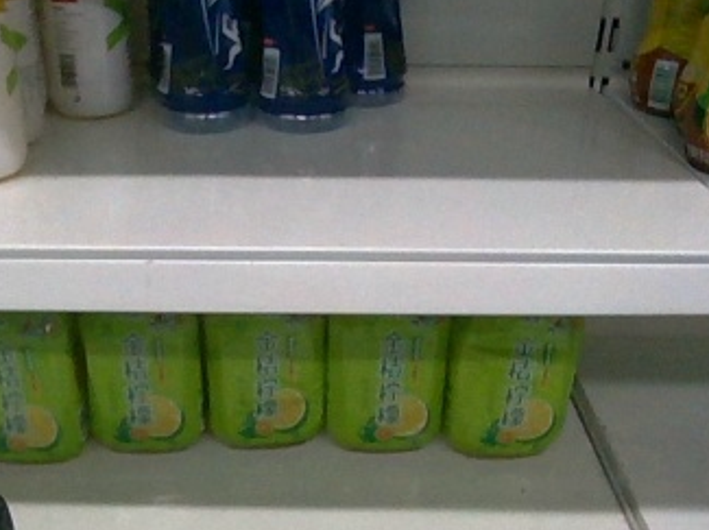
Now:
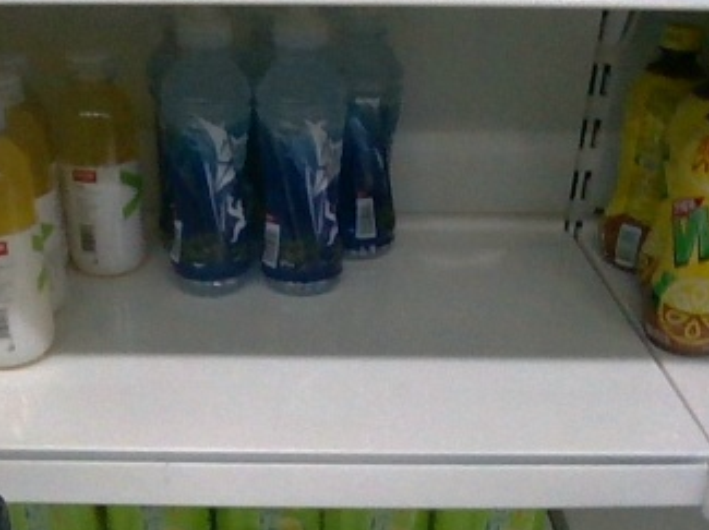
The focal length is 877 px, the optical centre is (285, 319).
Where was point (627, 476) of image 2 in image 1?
[678, 278]
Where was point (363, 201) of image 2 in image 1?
[371, 36]
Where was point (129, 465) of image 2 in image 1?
[107, 264]
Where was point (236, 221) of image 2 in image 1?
[231, 44]
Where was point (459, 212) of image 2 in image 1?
[475, 65]
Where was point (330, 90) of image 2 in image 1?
out of view
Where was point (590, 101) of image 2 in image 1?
out of view
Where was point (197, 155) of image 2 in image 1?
out of view
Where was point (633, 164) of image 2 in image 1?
out of view
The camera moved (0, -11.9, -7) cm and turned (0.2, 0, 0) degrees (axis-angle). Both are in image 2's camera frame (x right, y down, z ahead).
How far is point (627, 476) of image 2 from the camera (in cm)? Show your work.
Match in image 1: (678, 278)
Lens distortion: small
Without the rotation = (678, 278) rotated by (-0.2, 0, 0) degrees = (678, 281)
Shift in y = 281 - 476 = -195 px
Pixels from centre = 281 - 319 = -38 px
Depth = (focal length * move down - pixels from centre * move ahead) / shift = (877 * (-11.9) - (-38) * (-7)) / (-195) = (-10436.3 - 266) / (-195) = -10702.3 / (-195) = 54.9 cm
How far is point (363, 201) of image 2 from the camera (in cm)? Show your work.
Match in image 1: (371, 36)
Lens distortion: small
Without the rotation = (371, 36) rotated by (-0.2, 0, 0) degrees = (371, 39)
Shift in y = 39 - 201 = -162 px
Pixels from centre = 39 - 319 = -280 px
Depth = (focal length * move down - pixels from centre * move ahead) / shift = (877 * (-11.9) - (-280) * (-7)) / (-162) = (-10436.3 - 1960) / (-162) = -12396.3 / (-162) = 76.5 cm
